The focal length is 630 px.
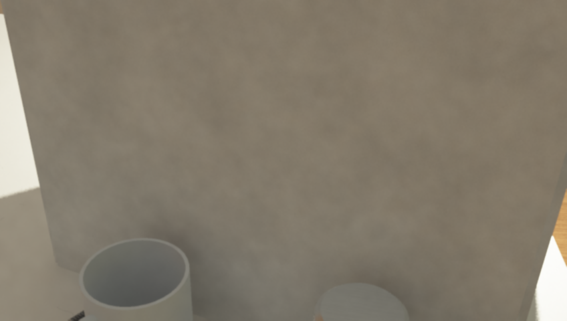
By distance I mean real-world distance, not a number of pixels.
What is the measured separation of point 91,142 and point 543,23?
372 millimetres

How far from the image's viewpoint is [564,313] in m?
0.607

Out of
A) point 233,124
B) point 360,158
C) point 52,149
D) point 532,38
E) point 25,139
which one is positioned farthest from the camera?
point 25,139

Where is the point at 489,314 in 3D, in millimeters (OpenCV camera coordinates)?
(150, 112, 456)

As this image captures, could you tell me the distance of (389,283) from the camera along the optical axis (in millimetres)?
480

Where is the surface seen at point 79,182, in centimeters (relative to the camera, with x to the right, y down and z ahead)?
(-18.7, 2.0, 57.4)

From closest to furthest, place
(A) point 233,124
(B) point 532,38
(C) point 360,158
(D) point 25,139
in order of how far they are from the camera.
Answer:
(B) point 532,38
(C) point 360,158
(A) point 233,124
(D) point 25,139

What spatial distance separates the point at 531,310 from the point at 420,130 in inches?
11.90

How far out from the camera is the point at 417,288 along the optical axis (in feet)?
1.547

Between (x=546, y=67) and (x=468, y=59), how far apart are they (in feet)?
0.144

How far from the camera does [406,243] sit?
457 millimetres

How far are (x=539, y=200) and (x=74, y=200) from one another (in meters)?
0.408

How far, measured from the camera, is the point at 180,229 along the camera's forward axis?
54.7 centimetres

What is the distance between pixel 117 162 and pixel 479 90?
0.311m

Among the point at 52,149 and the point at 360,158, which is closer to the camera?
the point at 360,158

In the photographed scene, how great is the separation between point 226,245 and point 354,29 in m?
0.229

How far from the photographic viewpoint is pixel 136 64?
48.2 centimetres

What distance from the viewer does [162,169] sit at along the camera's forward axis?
1.716ft

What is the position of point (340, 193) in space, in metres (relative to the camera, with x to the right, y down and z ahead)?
(0.042, 0.024, 0.460)

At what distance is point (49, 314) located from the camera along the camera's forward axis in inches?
23.25

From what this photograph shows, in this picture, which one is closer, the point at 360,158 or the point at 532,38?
the point at 532,38

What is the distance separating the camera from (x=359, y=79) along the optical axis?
1.347 feet
